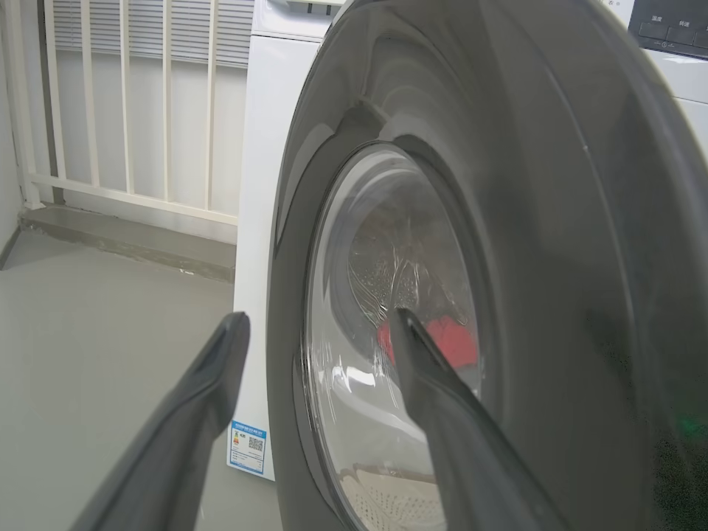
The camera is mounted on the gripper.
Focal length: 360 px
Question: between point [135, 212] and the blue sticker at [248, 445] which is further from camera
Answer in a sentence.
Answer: My answer is point [135, 212].

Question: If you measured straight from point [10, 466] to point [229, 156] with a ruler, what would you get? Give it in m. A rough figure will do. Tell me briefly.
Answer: About 1.0 metres.

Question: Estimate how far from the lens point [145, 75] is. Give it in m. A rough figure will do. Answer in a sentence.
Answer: It's about 1.2 metres away.

